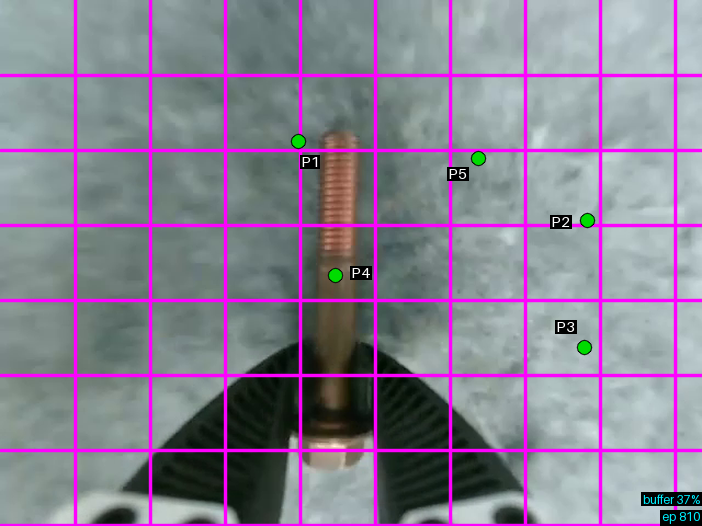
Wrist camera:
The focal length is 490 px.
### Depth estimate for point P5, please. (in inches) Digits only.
5.2

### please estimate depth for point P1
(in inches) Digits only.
5.2

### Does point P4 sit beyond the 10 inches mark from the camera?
No

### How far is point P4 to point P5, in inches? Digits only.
2.0

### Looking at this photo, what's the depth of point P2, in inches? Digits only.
5.2

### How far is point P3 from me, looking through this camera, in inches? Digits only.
5.2

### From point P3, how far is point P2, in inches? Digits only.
1.3

